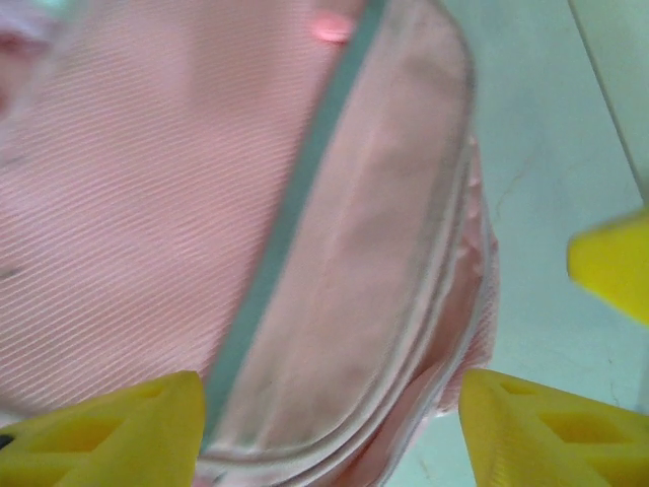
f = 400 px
**Range to the spot at pixel (546, 290) in centimeters?**
37

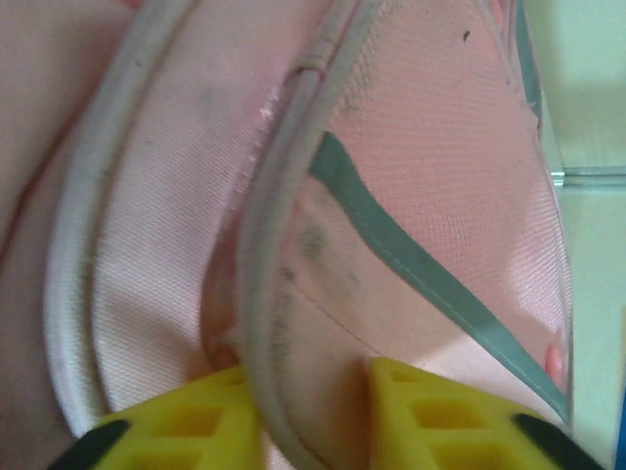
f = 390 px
**Range to the spot at pixel (459, 386) in centimeters?**
7

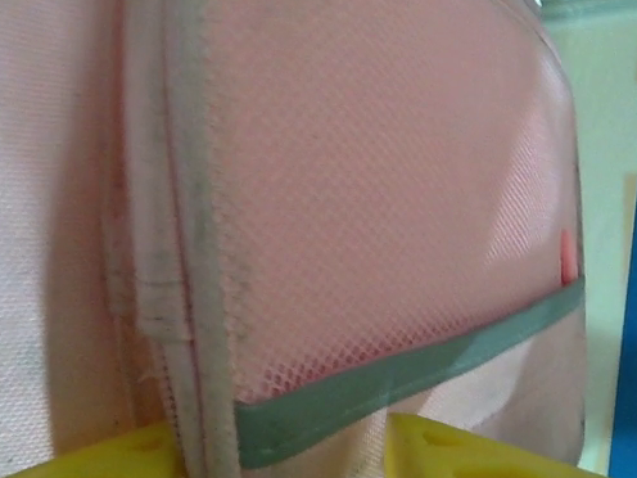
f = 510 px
**Range to the spot at pixel (80, 208) in centimeters?**
7

